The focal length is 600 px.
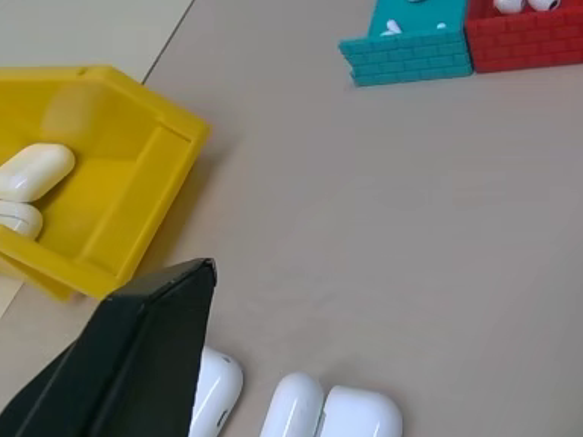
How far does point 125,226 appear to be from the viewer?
1.025 feet

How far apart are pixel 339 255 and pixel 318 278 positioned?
15mm

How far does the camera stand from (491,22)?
297 mm

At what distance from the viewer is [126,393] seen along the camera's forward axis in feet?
0.22

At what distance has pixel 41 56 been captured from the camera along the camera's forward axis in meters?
0.53

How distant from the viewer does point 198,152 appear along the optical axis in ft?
1.12

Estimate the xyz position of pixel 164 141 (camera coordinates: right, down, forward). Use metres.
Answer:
(-0.068, -0.041, 0.334)

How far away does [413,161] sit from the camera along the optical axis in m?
0.31

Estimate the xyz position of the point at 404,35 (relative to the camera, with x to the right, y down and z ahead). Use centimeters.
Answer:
(6.0, -9.7, 31.8)

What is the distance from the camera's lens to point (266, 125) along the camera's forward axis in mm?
367

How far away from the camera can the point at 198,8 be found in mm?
478

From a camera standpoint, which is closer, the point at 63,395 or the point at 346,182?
the point at 63,395

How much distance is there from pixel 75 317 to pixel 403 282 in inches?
7.29

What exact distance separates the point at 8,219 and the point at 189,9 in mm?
212

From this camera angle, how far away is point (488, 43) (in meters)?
0.31

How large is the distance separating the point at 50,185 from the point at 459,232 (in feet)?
0.86

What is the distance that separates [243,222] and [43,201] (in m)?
0.15

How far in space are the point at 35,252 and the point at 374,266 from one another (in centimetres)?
15.8

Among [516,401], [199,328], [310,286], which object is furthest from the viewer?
[310,286]

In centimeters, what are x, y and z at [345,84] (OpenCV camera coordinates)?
(3.2, -8.0, 36.0)

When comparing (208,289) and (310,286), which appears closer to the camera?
(208,289)

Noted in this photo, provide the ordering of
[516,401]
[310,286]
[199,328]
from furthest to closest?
[310,286], [516,401], [199,328]

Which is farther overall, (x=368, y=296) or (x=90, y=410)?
(x=368, y=296)
